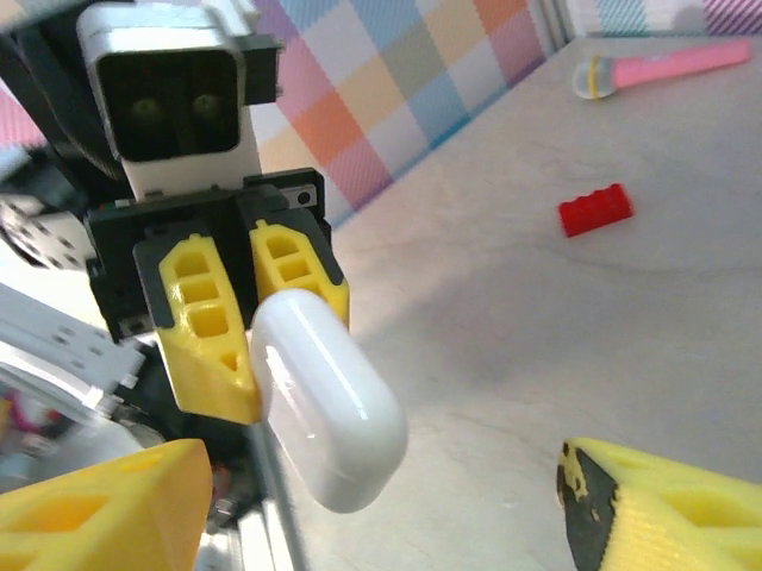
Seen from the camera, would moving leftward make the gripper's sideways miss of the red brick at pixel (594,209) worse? yes
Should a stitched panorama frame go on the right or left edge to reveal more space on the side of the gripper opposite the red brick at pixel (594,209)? left
